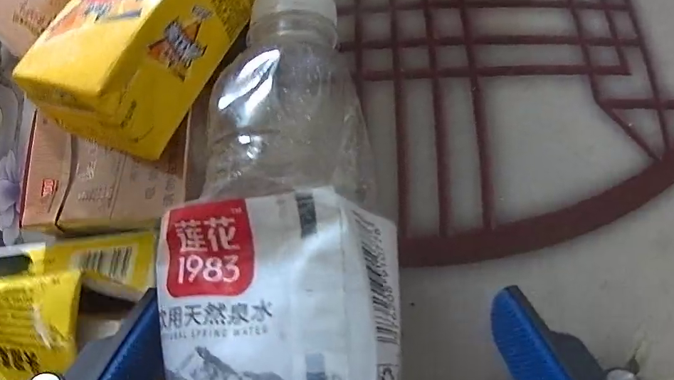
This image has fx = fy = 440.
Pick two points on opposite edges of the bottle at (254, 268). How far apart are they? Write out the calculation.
Physical size ≈ 5.7 cm
Endpoints: (162, 276), (396, 257)
Apparent size = √((396 − 162)² + (276 − 257)²) = 235 px
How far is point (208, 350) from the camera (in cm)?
8.7
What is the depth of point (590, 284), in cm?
12.6
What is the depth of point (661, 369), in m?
0.111
